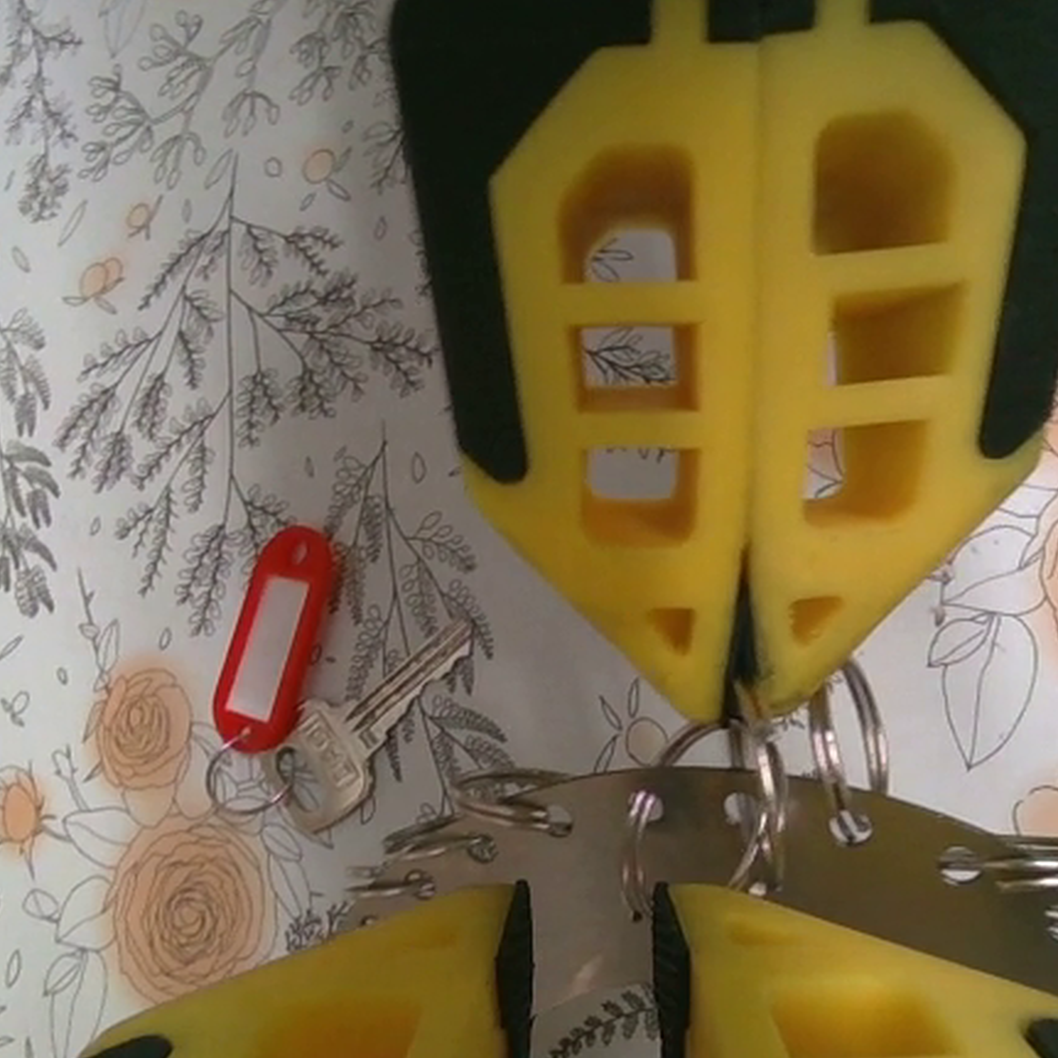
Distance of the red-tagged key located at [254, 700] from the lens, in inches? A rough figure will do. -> 8 in.
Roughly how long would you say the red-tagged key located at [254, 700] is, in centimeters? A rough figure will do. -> 5 cm.
